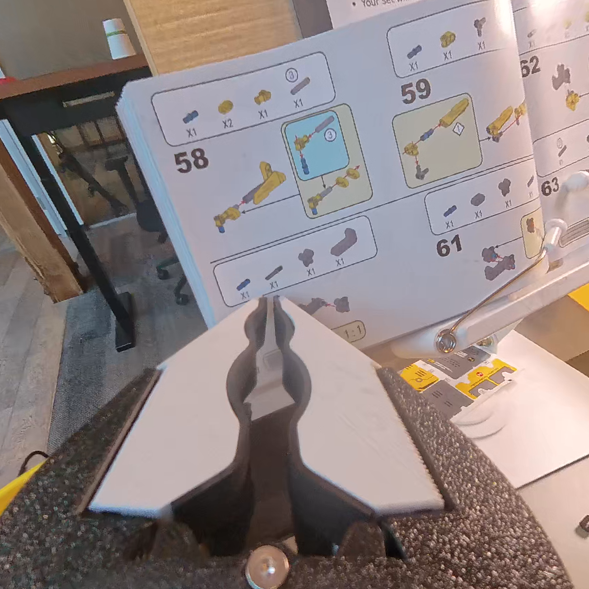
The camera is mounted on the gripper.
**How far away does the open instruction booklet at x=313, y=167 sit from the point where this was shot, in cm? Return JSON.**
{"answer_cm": 15.7}

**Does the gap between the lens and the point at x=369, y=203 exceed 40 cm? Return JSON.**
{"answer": false}

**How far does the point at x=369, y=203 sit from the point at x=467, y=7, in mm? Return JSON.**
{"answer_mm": 84}

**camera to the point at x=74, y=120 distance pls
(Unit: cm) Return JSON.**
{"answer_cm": 125.1}

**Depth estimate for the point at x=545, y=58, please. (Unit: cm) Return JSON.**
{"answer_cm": 20.1}

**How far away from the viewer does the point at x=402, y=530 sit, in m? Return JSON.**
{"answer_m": 0.057}

